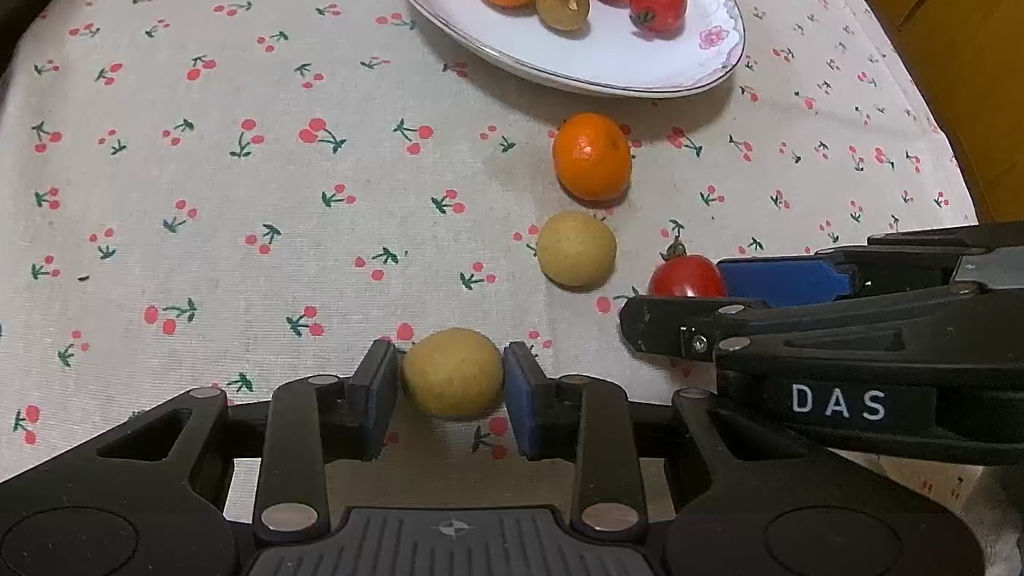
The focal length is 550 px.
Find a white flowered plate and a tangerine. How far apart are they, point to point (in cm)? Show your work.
White flowered plate: pixel (609, 56), depth ≈ 24.6 cm
Tangerine: pixel (590, 148), depth ≈ 19.6 cm
Gap in the image plane ≈ 5.9 cm
Depth gap = 24.6 - 19.6 = 5.0 cm
Total distance = √(gap in the image plane² + depth gap²) = √(5.9² + 5.0²) = 7.7 cm
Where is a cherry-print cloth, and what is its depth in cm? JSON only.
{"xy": [230, 168], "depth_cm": 19.6}
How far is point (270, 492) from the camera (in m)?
0.066
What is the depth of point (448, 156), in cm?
21.2
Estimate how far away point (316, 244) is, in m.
0.188
